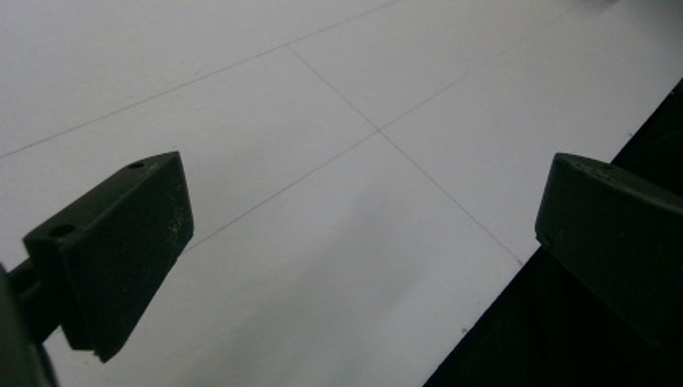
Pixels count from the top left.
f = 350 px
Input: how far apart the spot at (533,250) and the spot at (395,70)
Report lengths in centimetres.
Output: 14 cm.
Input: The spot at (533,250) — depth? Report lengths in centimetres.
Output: 18 cm.
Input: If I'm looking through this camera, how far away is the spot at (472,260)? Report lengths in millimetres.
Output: 174 mm.
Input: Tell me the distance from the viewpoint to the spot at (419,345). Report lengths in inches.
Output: 6 in.
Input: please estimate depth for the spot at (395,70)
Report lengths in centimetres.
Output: 24 cm.
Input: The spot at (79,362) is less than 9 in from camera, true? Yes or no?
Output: Yes.
